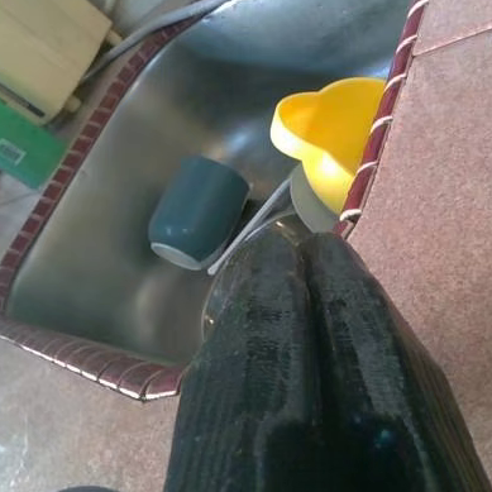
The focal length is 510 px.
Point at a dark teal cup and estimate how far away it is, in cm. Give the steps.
Location: (199, 210)
Edges: (173, 262), (222, 164)
Size in pixels = sqrt((222 - 173)^2 + (262 - 164)^2) = 110 px
Physical size ≈ 10.7 cm
Distance = focal length * physical size / size in pixels = 510 * 10.7 / 110 = 49.6 cm
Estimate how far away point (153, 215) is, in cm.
50.1
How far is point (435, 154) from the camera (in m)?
0.145
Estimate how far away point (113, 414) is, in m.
0.198
